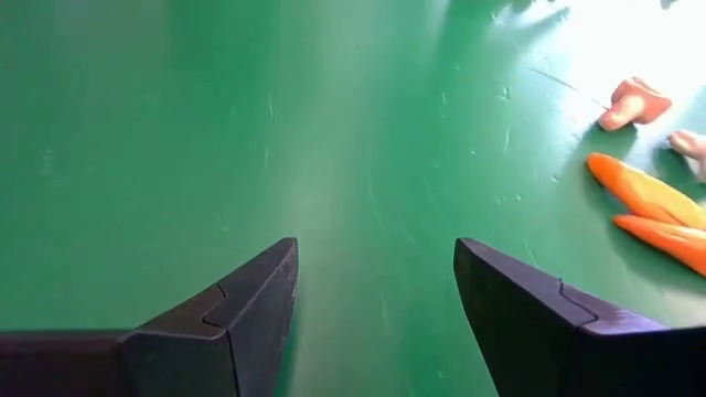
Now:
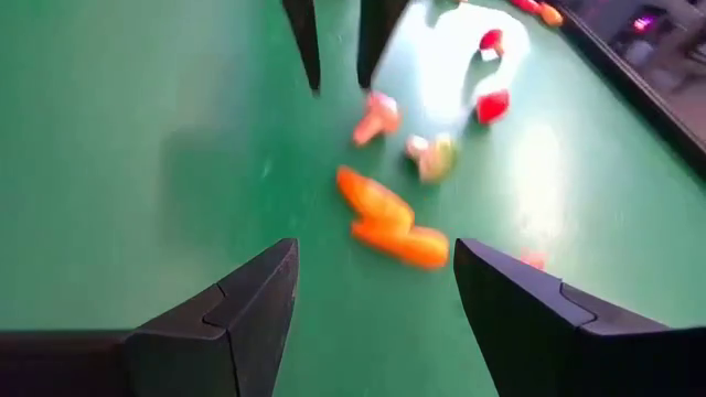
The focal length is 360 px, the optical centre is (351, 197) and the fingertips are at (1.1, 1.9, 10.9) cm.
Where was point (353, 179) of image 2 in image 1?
[616, 164]
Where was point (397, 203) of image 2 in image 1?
[682, 199]
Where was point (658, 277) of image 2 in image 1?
out of view
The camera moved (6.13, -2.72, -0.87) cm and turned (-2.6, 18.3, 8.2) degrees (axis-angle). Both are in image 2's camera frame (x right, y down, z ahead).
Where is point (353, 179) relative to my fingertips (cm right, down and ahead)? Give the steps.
Same point in image 1: (616, 164)
Lens distortion: small
Without the rotation = (616, 164) rotated by (2.6, -18.3, -8.2) degrees = (463, 129)
Disparity in x = 463 - 353 = 110 px
Pixels from centre = 463 - 351 = 112 px
Depth = (focal length * move right - pixels from centre * move ahead) / disparity = (360 * 6.13 - 112 * (-0.87)) / 110 = (2206.8 - (-97.44)) / 110 = 2304.24 / 110 = 20.9 cm
Right of the camera = (x - centre x) * depth / focal length = (353 - 351) * 20.9 / 360 = 0.1 cm
Down from the camera = (y - centre y) * depth / focal length = (179 - 197) * 20.9 / 360 = -1.0 cm
From the fingertips = (right, down, depth) - fingertips = (0.1, -1.0, 20.9) - (1.1, 1.9, 10.9) = (-1.0, -2.9, 10.0) cm
Between the fingers? no
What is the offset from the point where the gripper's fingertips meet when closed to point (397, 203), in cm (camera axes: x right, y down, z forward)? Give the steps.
Same point in image 1: (682, 199)
Lens distortion: small
Without the rotation = (682, 199) rotated by (2.6, -18.3, -8.2) degrees = (511, 153)
Disparity in x = 511 - 397 = 114 px
Pixels from centre = 511 - 351 = 160 px
Depth = (focal length * move right - pixels from centre * move ahead) / disparity = (360 * 6.13 - 160 * (-0.87)) / 114 = (2206.8 - (-139.2)) / 114 = 2346 / 114 = 20.6 cm
Right of the camera = (x - centre x) * depth / focal length = (397 - 351) * 20.6 / 360 = 2.6 cm
Down from the camera = (y - centre y) * depth / focal length = (203 - 197) * 20.6 / 360 = 0.3 cm
From the fingertips = (right, down, depth) - fingertips = (2.6, 0.3, 20.6) - (1.1, 1.9, 10.9) = (1.5, -1.6, 9.7) cm
Between the fingers? no
